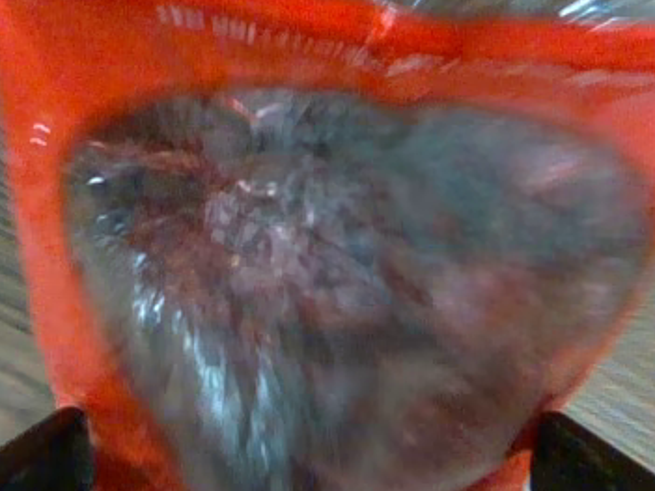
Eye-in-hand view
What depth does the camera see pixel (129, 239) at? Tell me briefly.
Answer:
Close to 99 mm.
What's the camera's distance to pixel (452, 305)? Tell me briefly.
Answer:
Somewhere near 108 mm.
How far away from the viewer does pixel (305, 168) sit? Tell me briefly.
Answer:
Looks like 101 mm.
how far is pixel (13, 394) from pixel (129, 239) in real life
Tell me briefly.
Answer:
approx 38 mm
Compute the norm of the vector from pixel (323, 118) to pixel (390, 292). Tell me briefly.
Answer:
Roughly 32 mm in a straight line.
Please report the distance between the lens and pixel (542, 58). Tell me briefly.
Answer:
Around 101 mm.
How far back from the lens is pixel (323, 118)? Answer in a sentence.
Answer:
It's 100 mm away.
